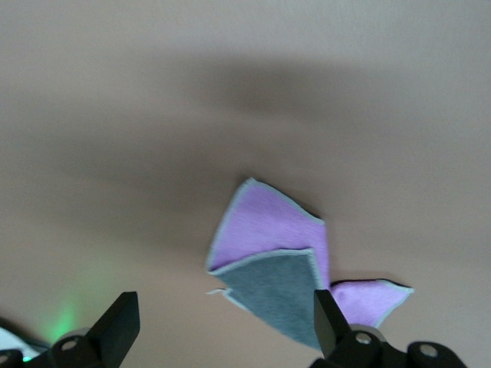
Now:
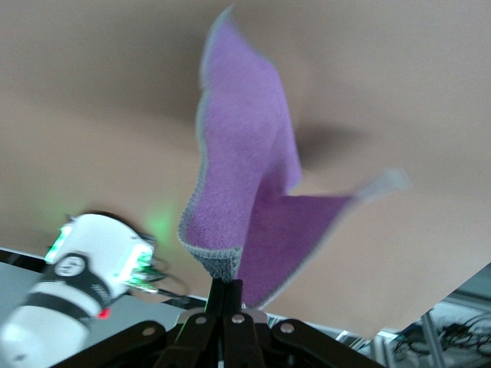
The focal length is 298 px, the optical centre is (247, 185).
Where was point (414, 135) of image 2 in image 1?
[346, 212]
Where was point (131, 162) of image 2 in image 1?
[9, 250]
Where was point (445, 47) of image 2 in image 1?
[357, 97]
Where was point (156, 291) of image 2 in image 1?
out of view
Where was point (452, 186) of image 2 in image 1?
[413, 279]
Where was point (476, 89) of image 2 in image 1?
[411, 151]
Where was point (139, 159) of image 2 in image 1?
[17, 245]
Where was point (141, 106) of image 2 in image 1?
[5, 182]
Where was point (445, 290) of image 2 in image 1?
out of view
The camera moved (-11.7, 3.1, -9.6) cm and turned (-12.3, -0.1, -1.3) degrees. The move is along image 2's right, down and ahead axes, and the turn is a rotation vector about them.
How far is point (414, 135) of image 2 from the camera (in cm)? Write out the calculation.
Same point in image 1: (346, 212)
Lens distortion: small
With the camera's turn undone = (346, 212) rotated by (12.3, 0.1, 1.3) degrees = (347, 150)
Parallax in x = 347 − 414 = -67 px
Pixels from centre = 347 − 247 = 100 px
Depth = (focal length × move right − pixels from centre × move ahead) ÷ parallax = (298 × (-11.7) − 100 × (-9.6)) ÷ (-67) = (-3486.6 − (-960)) ÷ (-67) = -2526.6 ÷ (-67) = 37.7 cm
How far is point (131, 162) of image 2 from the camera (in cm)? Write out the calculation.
Same point in image 1: (9, 250)
Lens distortion: small
With the camera's turn undone = (9, 250) rotated by (12.3, 0.1, 1.3) degrees = (14, 180)
Parallax in x = 14 − 131 = -117 px
Pixels from centre = 14 − 247 = -233 px
Depth = (focal length × move right − pixels from centre × move ahead) ÷ parallax = (298 × (-11.7) − (-233) × (-9.6)) ÷ (-117) = (-3486.6 − 2236.8) ÷ (-117) = -5723.4 ÷ (-117) = 48.9 cm
